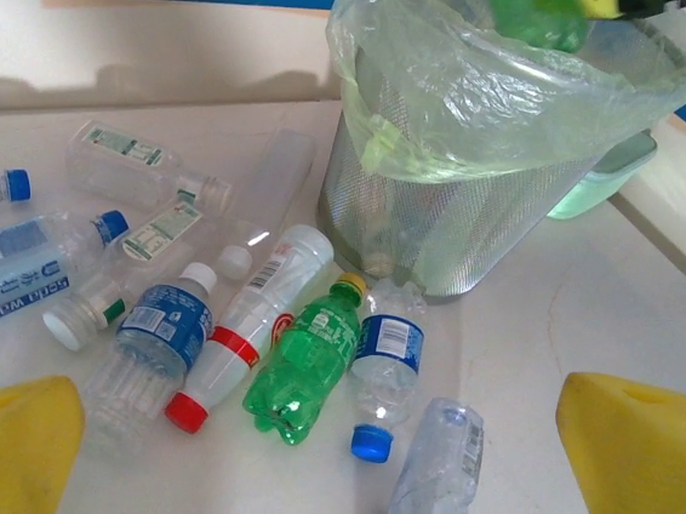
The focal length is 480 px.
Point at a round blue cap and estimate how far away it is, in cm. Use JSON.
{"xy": [371, 441], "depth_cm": 36.1}
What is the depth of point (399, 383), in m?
0.388
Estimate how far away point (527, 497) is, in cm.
39.4
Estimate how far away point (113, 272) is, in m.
0.393
